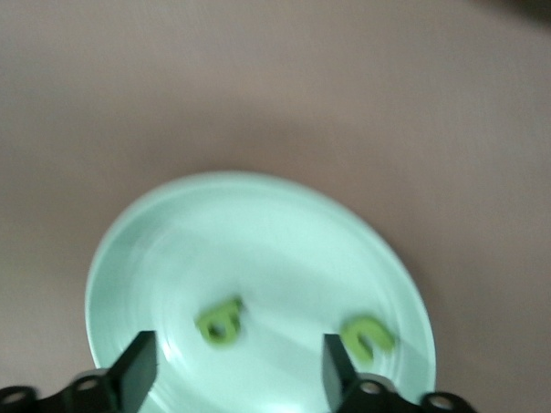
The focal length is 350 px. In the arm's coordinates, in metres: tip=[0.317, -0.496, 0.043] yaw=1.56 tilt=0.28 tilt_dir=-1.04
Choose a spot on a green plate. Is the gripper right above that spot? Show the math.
Green plate: at (268, 210)
Going straight down, the gripper lands at: (262, 312)
Error right in the image ≈ 0.005 m
Error up in the image ≈ 0.061 m
Image right, in the arm's axes = (cos(yaw), sin(yaw)) = (cos(1.56), sin(1.56)) = (0.011, 1.000)
Image up, in the arm's axes = (-sin(yaw), cos(yaw)) = (-1.000, 0.011)
Move = error right × image right + error up × image up = 0.005 × (0.011, 1.000) + 0.061 × (-1.000, 0.011) = (-0.061, 0.006) m
New position = tip + move = (0.317, -0.496) + (-0.061, 0.006) = (0.256, -0.490) m
Length of the move = √((-0.061)² + 0.006²) = 0.061 m
Lined up (within 0.02 m)? 0.061 ≥ 0.02, so no
